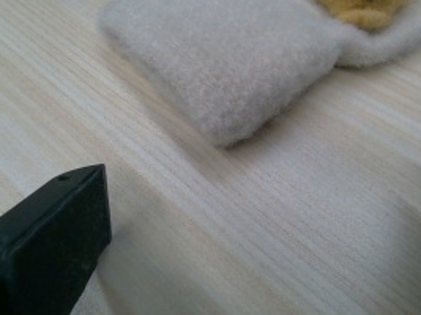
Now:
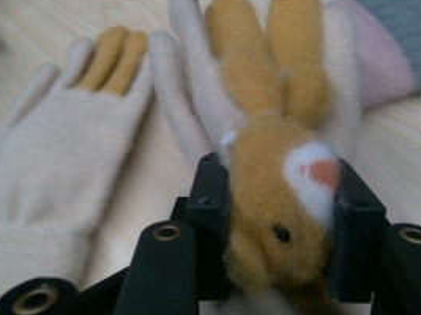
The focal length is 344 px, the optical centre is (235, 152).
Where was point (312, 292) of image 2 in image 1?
moved
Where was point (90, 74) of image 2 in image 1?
out of view
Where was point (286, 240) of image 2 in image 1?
moved
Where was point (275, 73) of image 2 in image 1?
out of view
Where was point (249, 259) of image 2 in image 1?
moved
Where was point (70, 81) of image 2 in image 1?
out of view
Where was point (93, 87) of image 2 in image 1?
out of view
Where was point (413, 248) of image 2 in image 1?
on the gripper
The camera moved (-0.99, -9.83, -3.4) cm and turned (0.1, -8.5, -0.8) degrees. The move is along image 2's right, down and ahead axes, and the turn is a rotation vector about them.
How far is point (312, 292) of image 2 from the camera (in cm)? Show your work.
In image 1: it moved, so can't triangulate
Depth by eye: about 8.3 cm
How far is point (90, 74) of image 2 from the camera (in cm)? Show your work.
In image 1: out of view, so can't triangulate
Depth by eye: about 21.6 cm
